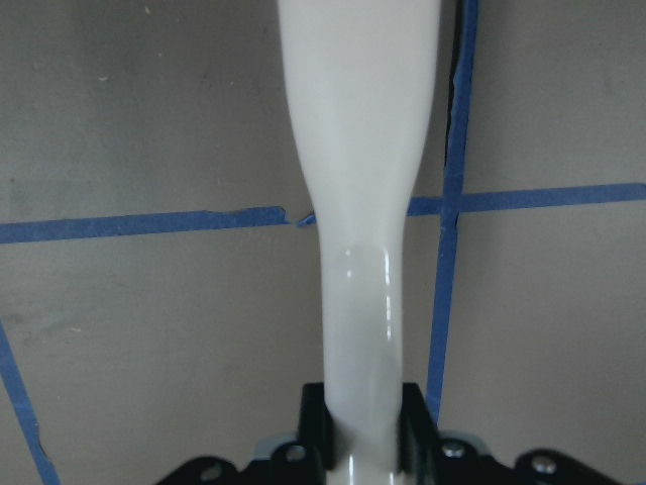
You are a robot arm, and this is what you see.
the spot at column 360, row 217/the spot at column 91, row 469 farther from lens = spot at column 91, row 469
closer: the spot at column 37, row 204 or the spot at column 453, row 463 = spot at column 453, row 463
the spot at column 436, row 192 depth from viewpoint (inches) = 9
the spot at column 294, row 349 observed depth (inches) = 10
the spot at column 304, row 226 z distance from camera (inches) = 9
